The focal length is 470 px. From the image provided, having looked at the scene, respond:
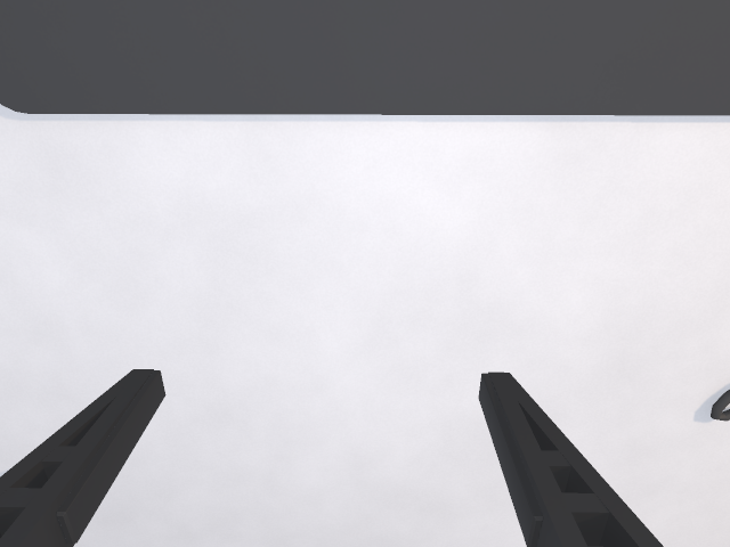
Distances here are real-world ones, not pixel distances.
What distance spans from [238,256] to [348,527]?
136mm

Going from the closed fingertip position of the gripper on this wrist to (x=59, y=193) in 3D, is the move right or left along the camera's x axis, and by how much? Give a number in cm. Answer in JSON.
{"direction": "left", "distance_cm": 8.8}

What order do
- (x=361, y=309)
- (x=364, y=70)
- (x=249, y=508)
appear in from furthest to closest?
(x=249, y=508)
(x=361, y=309)
(x=364, y=70)

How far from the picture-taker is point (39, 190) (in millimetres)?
151

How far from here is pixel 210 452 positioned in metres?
0.196

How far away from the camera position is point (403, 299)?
6.50 inches

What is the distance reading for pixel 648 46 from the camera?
0.129 m

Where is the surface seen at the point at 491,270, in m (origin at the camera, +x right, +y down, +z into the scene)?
(0.043, -0.001, 0.160)

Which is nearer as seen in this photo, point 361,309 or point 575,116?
point 575,116

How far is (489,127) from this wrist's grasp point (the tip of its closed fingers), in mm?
90

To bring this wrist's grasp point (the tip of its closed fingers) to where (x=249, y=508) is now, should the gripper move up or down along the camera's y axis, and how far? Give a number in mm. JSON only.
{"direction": "down", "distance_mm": 79}

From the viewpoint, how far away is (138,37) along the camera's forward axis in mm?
131

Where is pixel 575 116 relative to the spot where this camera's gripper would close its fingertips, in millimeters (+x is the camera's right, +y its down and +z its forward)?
(72, -72, 32)

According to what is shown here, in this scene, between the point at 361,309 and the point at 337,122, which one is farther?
the point at 361,309

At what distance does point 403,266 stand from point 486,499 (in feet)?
0.384

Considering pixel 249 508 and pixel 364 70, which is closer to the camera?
pixel 364 70

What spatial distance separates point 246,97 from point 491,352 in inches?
4.72

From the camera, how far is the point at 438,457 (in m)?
0.195

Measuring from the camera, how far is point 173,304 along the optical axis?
0.168 m

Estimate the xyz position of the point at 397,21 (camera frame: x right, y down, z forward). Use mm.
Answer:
(9, -69, 128)

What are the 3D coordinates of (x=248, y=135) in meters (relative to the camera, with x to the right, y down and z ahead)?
(-0.036, -0.042, 0.143)

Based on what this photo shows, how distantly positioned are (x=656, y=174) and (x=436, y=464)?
0.445 feet

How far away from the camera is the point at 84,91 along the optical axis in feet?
0.448

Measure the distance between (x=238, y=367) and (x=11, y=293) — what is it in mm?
83

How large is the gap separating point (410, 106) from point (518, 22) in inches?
1.41

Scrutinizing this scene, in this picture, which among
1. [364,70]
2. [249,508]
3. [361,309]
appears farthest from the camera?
[249,508]

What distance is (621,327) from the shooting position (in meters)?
0.168
